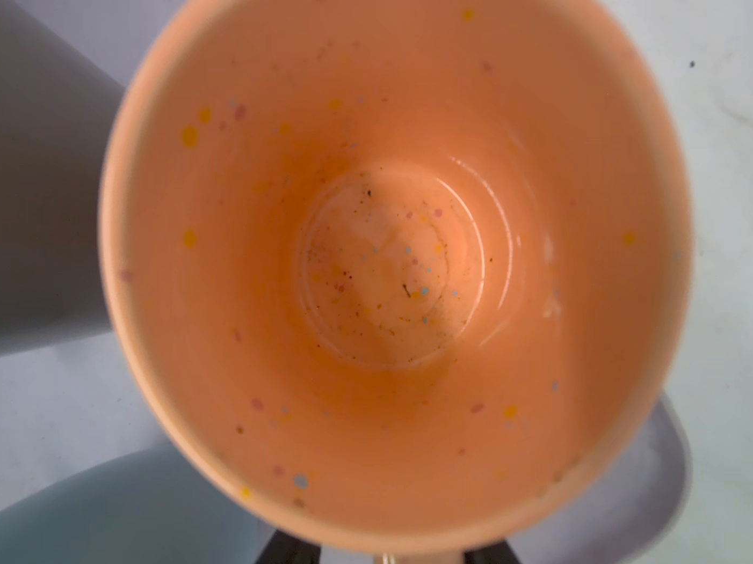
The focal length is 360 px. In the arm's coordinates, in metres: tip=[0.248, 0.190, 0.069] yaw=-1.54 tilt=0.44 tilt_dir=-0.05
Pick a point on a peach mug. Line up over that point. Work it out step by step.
Peach mug: pixel (395, 220)
Going straight down, the gripper lands at: (387, 514)
Gap right in the picture ≈ 0.003 m
Gap up in the picture ≈ 0.078 m
Picture right, in the arm's axes = (cos(yaw), sin(yaw)) = (cos(-1.54), sin(-1.54)) = (0.031, -1.000)
Picture up, in the arm's axes = (-sin(yaw), cos(yaw)) = (1.000, 0.031)
Move = gap right × picture right + gap up × picture up = 0.003 × (0.031, -1.000) + 0.078 × (1.000, 0.031) = (0.078, -0.001) m
New position = tip + move = (0.248, 0.190) + (0.078, -0.001) = (0.326, 0.189) m
Distance to move = √(0.078² + (-0.001)²) = 0.078 m
Lined up to begin with (within 0.02 m)? 0.078 ≥ 0.02, so no
